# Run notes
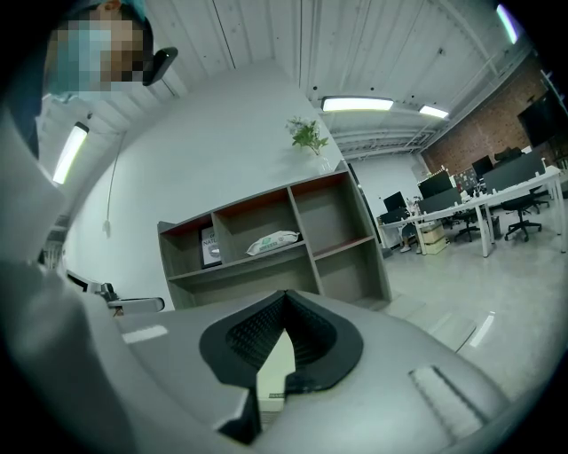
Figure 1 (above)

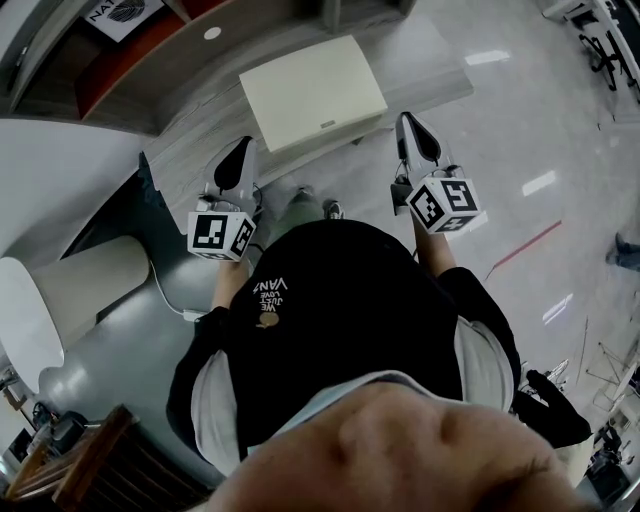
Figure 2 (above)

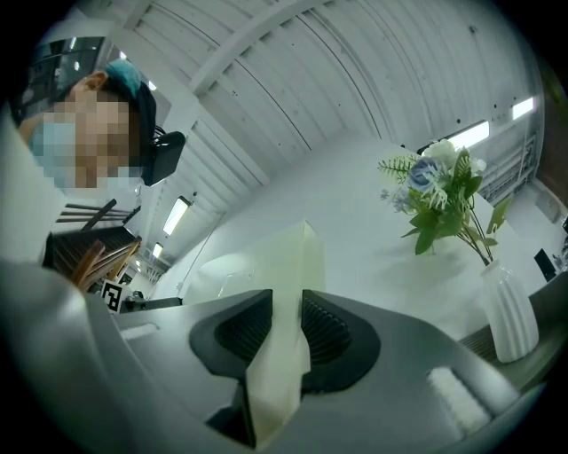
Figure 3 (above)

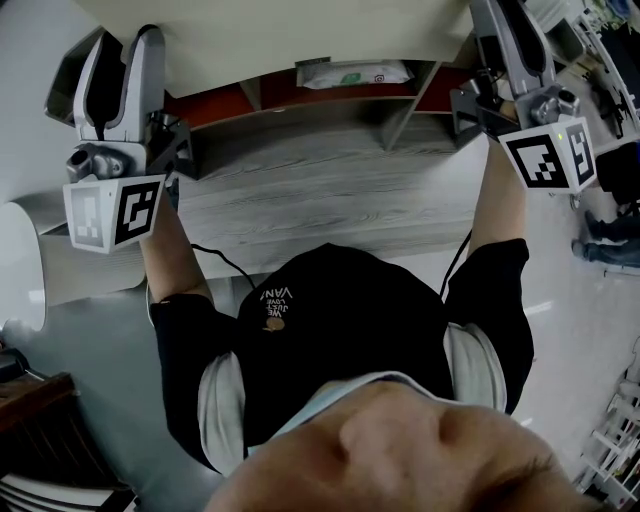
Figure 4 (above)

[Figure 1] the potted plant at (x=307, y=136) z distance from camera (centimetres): 50.7
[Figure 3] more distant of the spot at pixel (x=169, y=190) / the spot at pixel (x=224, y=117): spot at pixel (x=169, y=190)
